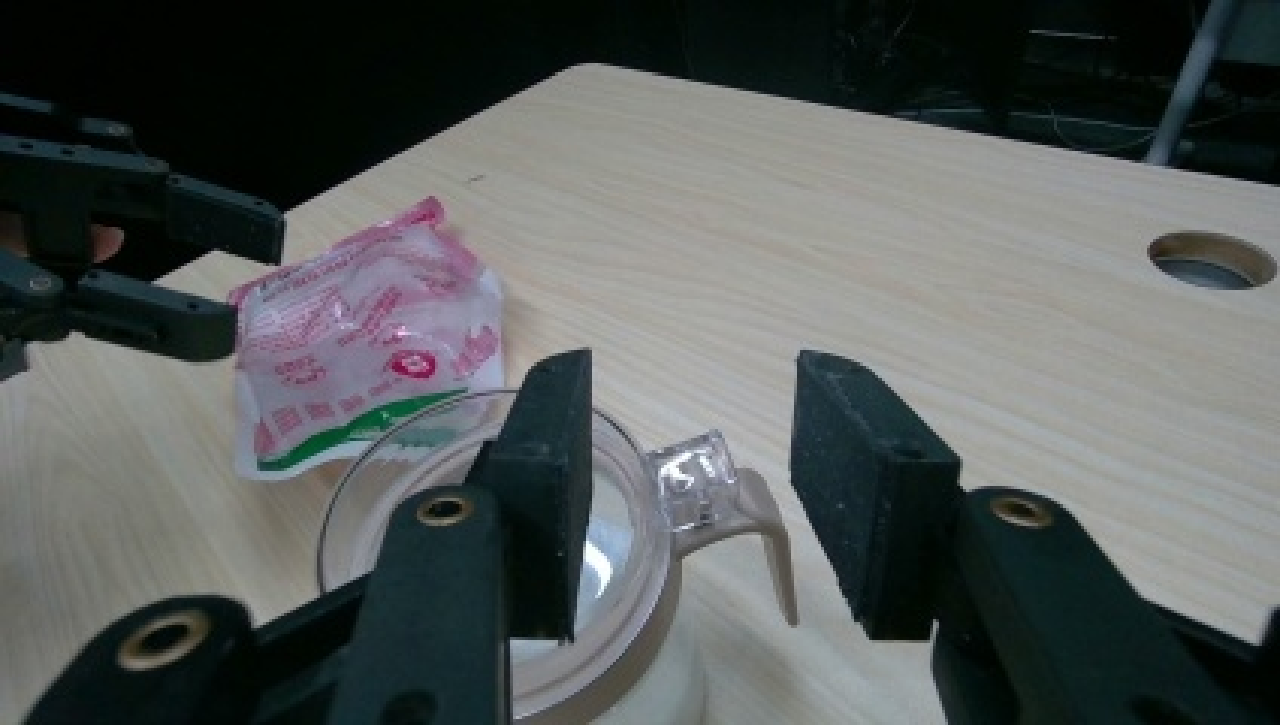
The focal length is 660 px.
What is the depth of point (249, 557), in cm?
27.8
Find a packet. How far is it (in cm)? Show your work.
Location: (369, 321)
Opposite edges: (240, 398), (497, 277)
Size in pixels = sqrt((497 - 240)^2 + (398 - 277)^2) = 284 px
Real size: about 13.5 cm
Depth = focal length * real size / size in pixels = 660 * 13.5 / 284 = 31.4 cm
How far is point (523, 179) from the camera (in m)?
0.50
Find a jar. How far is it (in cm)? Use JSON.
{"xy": [674, 496], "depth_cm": 15.8}
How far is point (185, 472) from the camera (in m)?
0.32
